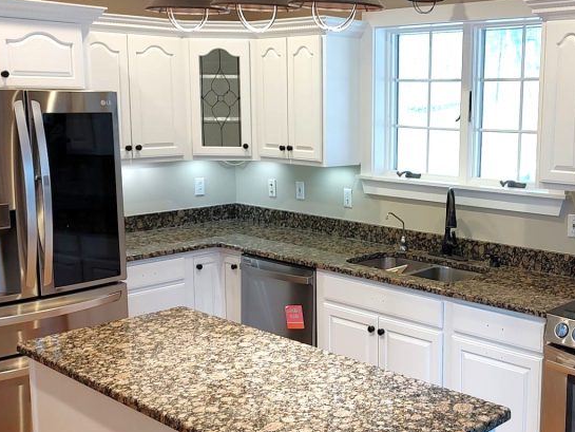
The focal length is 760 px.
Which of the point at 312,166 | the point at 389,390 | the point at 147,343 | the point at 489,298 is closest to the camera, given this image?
the point at 389,390

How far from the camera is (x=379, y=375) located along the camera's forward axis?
209 centimetres

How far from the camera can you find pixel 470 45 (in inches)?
148

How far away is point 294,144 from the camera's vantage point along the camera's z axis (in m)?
4.33

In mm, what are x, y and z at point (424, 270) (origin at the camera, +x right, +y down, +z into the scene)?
(711, 284, 3853)

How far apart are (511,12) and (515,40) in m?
0.17

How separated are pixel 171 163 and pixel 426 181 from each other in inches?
65.5

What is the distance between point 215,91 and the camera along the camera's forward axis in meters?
4.61

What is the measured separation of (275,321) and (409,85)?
1.51 m

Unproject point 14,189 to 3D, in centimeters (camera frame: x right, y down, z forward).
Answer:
(-116, -11, 340)

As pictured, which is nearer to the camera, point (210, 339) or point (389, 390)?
point (389, 390)

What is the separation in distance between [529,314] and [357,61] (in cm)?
189

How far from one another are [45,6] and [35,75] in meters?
0.31

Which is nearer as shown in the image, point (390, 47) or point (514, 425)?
point (514, 425)

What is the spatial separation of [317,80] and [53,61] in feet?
4.36

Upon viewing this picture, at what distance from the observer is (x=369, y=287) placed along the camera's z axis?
3.62 meters

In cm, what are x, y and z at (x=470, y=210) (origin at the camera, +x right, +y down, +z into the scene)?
(95, -3, 385)

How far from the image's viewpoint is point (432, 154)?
13.5 ft

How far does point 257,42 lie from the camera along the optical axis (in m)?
4.45

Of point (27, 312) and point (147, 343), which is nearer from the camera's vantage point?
point (147, 343)

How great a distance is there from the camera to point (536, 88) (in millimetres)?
3584

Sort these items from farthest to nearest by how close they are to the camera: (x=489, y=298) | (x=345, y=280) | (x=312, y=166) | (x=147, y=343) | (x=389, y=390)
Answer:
(x=312, y=166) → (x=345, y=280) → (x=489, y=298) → (x=147, y=343) → (x=389, y=390)

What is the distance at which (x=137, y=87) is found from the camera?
4386 millimetres
